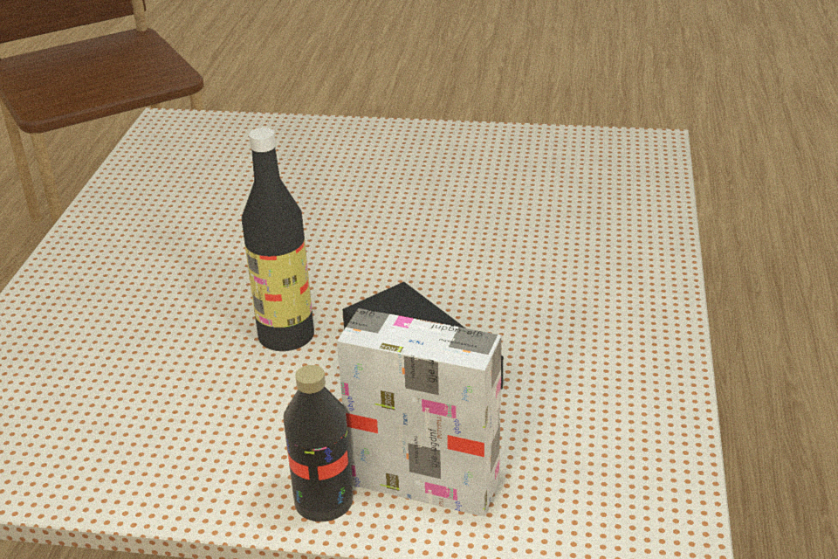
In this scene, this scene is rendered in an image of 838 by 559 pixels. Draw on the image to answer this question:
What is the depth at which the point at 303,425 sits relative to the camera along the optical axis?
1143 mm

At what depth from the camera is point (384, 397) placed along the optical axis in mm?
1164

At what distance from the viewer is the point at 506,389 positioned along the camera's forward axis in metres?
1.39

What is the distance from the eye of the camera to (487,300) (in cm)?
154.6

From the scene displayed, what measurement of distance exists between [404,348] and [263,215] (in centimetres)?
32.4

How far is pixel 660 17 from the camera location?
4.09m

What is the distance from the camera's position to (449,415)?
114.6 cm

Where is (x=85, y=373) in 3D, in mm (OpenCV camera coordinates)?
(-431, 122, 1439)

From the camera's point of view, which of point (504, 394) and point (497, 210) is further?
point (497, 210)

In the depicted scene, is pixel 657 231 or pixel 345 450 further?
pixel 657 231

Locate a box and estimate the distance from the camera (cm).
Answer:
(422,409), 115.5 cm

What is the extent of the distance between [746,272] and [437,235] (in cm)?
129.8

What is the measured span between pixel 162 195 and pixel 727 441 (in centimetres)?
121.6

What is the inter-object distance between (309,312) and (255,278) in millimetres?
93

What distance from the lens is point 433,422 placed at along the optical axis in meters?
1.16

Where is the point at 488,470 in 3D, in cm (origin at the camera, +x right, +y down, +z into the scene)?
(7.5, 20.5, 119.3)

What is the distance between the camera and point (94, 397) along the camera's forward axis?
1.40m

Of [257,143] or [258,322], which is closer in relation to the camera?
[257,143]
